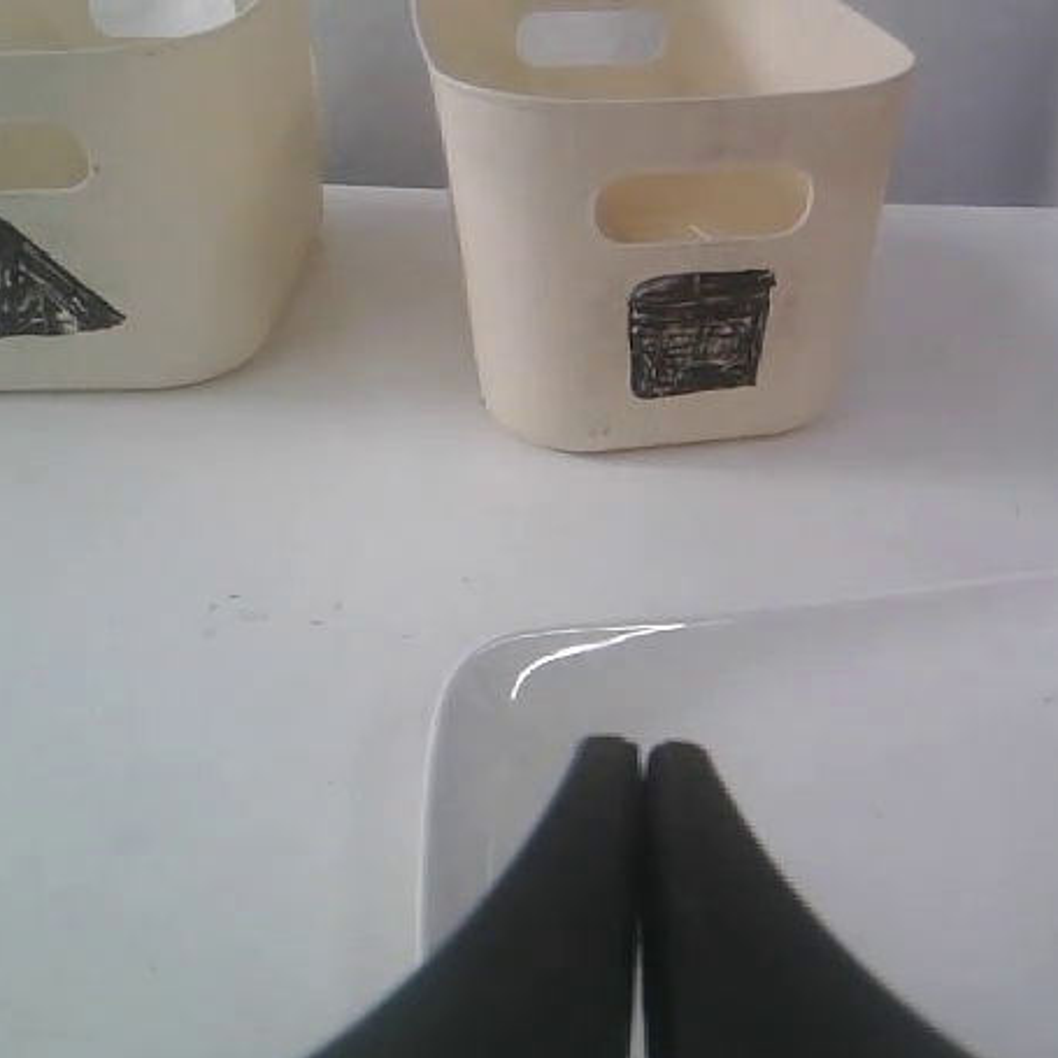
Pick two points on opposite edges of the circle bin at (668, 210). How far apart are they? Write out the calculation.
Real size ≈ 15.2 cm
Edges: (459, 225), (875, 225)
Size in pixels = 875 - 459 = 416 px
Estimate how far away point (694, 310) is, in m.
0.433
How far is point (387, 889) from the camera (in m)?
0.309
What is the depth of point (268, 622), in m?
0.397
